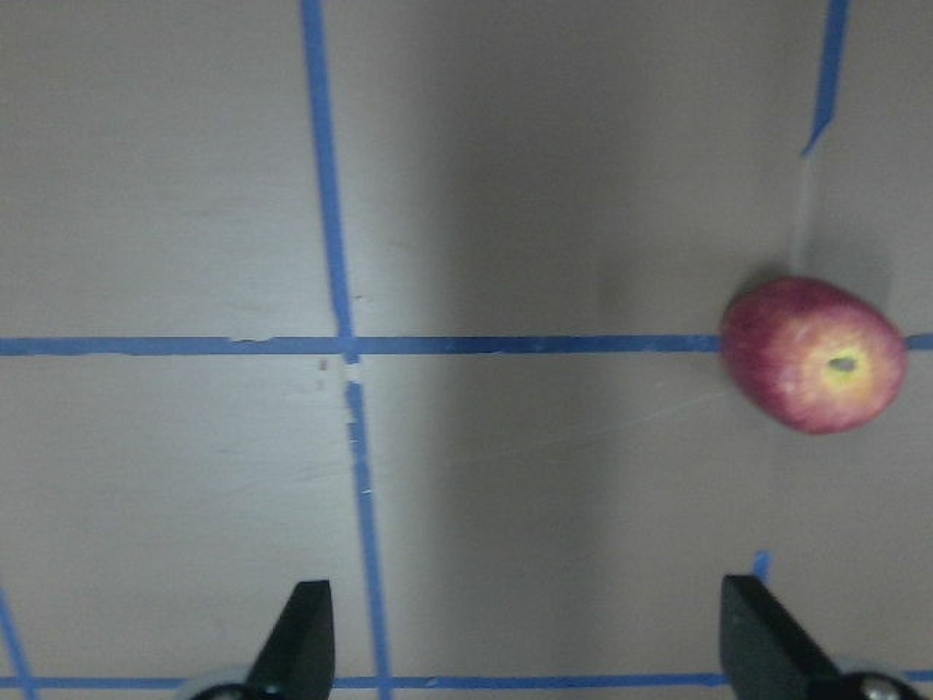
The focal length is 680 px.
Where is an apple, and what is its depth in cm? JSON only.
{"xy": [814, 356], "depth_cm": 30.7}
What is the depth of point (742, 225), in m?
0.348
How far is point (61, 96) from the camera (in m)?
0.324
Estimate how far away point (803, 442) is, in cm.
39.0
